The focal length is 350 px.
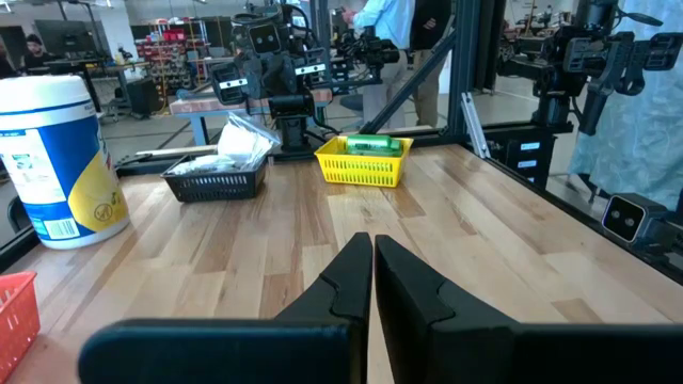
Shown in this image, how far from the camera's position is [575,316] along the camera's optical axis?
1.008 ft

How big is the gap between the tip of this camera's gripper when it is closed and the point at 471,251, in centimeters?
33.6

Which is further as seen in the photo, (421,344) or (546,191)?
(546,191)

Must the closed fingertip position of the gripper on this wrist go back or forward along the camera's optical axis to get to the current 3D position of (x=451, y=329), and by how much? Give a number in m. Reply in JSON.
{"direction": "back", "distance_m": 0.055}

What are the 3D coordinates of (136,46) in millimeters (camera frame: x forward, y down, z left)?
(4274, -1859, 2595)

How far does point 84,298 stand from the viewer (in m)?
0.373

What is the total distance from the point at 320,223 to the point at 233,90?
0.922 ft

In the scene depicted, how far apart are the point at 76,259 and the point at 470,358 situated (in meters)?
0.550

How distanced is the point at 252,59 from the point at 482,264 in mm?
462

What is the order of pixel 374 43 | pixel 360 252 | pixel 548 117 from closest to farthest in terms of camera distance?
pixel 360 252
pixel 548 117
pixel 374 43

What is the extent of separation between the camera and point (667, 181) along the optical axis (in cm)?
203.9

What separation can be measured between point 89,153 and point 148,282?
0.659 ft

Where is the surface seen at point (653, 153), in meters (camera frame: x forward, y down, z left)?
(2.073, -0.255, -1.882)

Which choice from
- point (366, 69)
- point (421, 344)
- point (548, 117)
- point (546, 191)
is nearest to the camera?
point (421, 344)

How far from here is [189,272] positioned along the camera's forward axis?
0.408 m

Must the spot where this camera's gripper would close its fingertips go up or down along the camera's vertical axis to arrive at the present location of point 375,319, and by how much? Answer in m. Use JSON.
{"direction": "down", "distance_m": 0.096}

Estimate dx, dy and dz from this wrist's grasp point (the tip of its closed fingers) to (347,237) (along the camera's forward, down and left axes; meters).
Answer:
(0.348, 0.037, 0.005)

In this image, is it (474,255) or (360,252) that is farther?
(474,255)

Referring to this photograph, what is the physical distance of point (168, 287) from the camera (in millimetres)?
382

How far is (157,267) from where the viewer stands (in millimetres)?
421

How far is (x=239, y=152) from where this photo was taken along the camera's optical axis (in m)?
0.624

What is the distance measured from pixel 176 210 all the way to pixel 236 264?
217 millimetres

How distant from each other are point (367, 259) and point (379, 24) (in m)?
2.216

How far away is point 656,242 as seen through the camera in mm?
373

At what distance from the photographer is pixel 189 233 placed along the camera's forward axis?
0.497m

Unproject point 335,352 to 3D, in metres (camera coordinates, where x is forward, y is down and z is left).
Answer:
(0.035, 0.016, 0.001)
